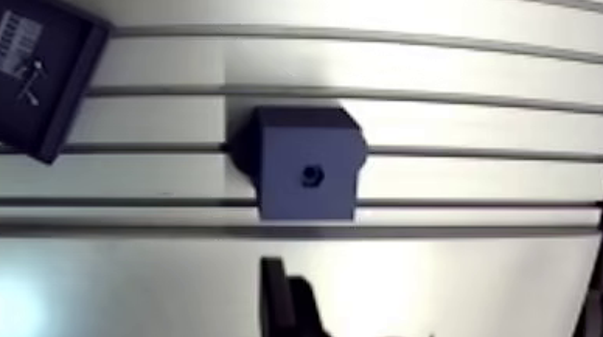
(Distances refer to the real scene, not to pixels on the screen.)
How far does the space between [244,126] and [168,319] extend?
199 mm

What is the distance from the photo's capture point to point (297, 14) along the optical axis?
47.9 cm

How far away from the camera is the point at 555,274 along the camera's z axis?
1.913 ft

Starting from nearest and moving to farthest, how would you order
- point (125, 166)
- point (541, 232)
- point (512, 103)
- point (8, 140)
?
point (8, 140) < point (125, 166) < point (512, 103) < point (541, 232)

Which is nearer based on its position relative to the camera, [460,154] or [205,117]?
[205,117]

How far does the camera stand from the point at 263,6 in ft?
1.553

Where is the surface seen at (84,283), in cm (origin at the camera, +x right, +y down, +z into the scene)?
(-20.0, 10.7, 52.1)

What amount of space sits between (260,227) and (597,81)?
361mm

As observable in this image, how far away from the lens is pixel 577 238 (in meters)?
0.574

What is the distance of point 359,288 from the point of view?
0.556m

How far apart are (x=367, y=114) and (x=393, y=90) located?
3.2 cm

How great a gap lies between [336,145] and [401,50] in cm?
11.7

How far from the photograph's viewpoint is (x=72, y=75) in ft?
1.510

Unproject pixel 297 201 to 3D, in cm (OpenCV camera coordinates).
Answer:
(-0.3, 2.5, 45.6)

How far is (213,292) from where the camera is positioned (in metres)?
0.541

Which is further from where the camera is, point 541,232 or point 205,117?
point 541,232

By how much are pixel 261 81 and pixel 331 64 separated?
0.061m

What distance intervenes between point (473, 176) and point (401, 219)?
3.15 inches

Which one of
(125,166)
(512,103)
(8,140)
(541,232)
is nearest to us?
(8,140)

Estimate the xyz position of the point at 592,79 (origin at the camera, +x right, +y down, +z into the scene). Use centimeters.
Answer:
(28.9, -8.9, 53.3)

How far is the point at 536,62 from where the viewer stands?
0.520 m

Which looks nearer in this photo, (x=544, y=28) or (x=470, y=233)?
(x=544, y=28)

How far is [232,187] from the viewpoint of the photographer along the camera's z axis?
1.703 feet
